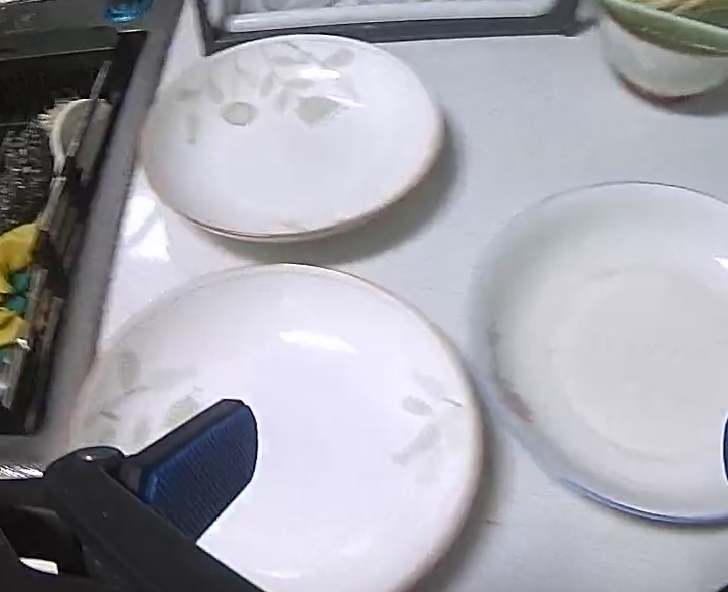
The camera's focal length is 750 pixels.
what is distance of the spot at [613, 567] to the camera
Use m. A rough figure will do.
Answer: 0.31 meters.
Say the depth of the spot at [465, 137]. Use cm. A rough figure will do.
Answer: 48 centimeters.
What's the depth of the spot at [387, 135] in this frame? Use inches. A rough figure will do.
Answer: 18 inches.
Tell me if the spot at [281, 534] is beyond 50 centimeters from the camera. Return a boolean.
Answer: False
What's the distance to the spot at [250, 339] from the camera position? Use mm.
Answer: 381 millimeters.
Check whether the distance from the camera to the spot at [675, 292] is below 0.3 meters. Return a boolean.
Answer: False
